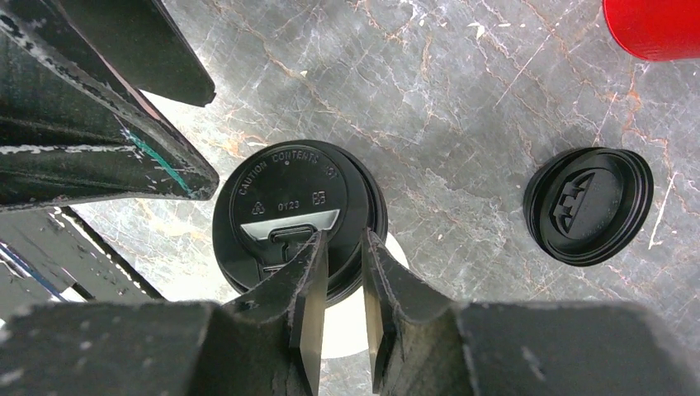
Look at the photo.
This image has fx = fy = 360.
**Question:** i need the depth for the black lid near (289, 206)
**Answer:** It's 17.1 cm away.

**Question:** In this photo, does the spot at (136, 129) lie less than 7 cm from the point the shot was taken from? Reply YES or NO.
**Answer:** NO

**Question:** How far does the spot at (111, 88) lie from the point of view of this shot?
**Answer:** Roughly 8.9 cm.

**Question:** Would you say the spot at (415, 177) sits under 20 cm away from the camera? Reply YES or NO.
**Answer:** NO

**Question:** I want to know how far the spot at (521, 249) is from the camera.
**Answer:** Maybe 30.5 cm.

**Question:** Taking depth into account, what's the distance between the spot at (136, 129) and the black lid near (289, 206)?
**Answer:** I'd say 7.9 cm.

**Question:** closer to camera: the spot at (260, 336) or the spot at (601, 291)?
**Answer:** Pretty sure it's the spot at (260, 336).

